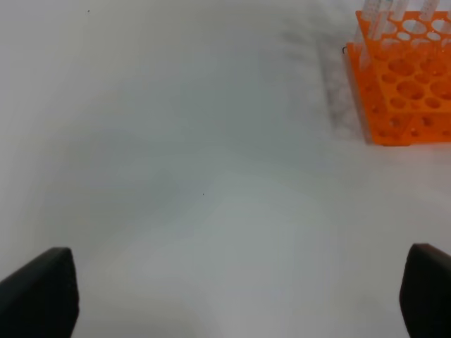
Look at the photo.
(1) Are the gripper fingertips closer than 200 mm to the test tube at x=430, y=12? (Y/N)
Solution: N.
